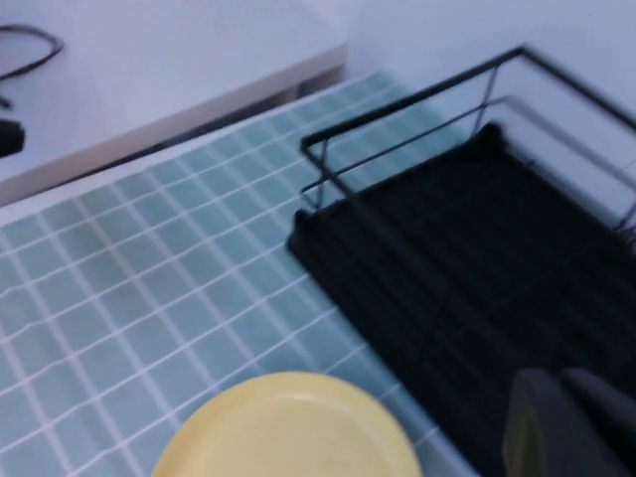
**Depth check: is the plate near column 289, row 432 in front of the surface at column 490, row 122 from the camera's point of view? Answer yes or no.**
yes

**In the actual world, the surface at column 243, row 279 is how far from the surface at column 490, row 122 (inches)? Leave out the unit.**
15.0

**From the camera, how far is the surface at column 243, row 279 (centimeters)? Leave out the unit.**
61.1

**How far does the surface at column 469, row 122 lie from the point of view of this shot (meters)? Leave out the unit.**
0.805

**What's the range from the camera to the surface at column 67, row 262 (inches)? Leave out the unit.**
24.1

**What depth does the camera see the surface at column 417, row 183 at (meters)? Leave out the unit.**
0.703

